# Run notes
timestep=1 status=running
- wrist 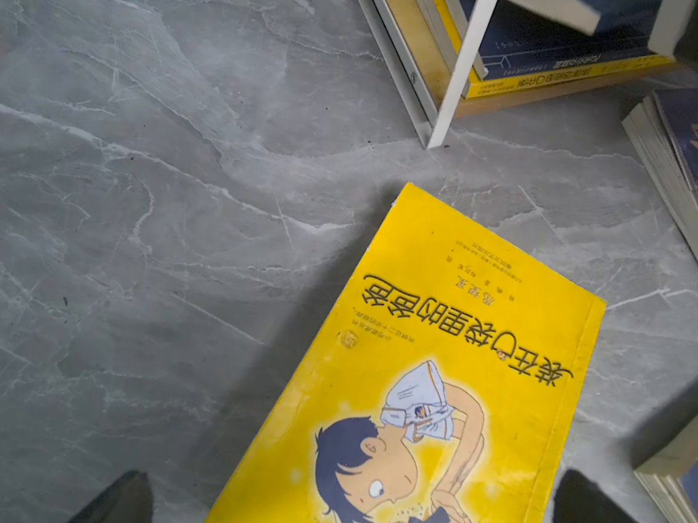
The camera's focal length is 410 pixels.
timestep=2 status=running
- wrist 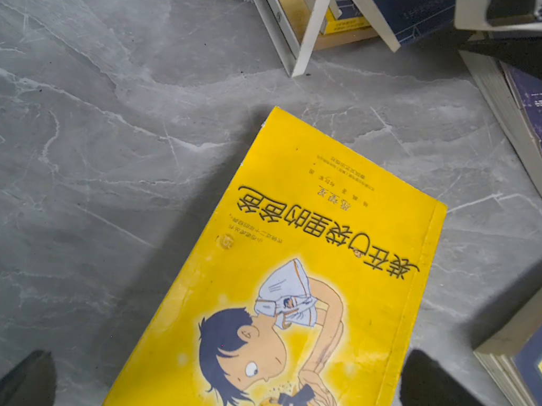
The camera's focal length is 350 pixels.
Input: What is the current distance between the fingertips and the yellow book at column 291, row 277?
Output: 135 mm.
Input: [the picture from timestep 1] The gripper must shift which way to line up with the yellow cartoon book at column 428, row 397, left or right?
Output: Right.
